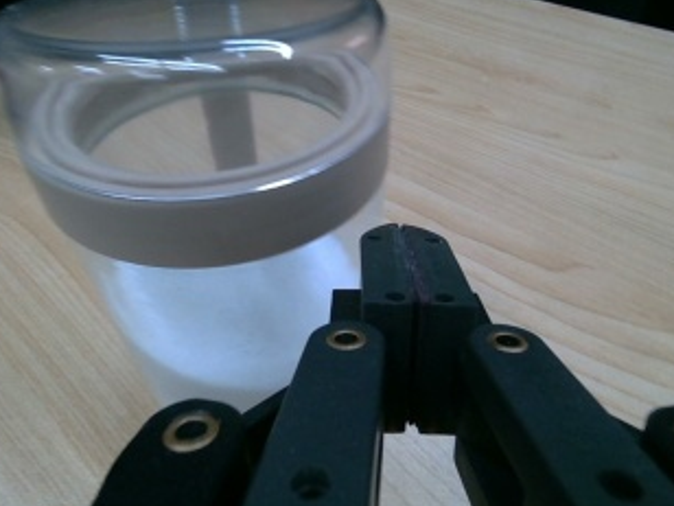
**Question:** How far back from the lens is the point at 572,180? Answer in mm. A rough figure will do.
**Answer:** approximately 237 millimeters

**Question:** Is the point at 454,373 nearer the camera than the point at 591,86 is? (yes/no)
**Answer:** yes

**Question:** Find the distance between the point at 49,268 and the camera. Answer in mm. A rough figure will do.
**Answer:** approximately 196 millimeters

**Question:** What distance is the point at 478,49 from the camera at? Answer in mm. A rough figure will do.
**Answer:** approximately 358 millimeters

**Question:** i need the depth for the point at 16,391
Answer in mm. A rough figure will do.
**Answer:** approximately 157 millimeters

**Question:** How far away does the point at 436,180 sit from the point where this was shot? Answer in mm. A rough figure will do.
**Answer:** approximately 238 millimeters

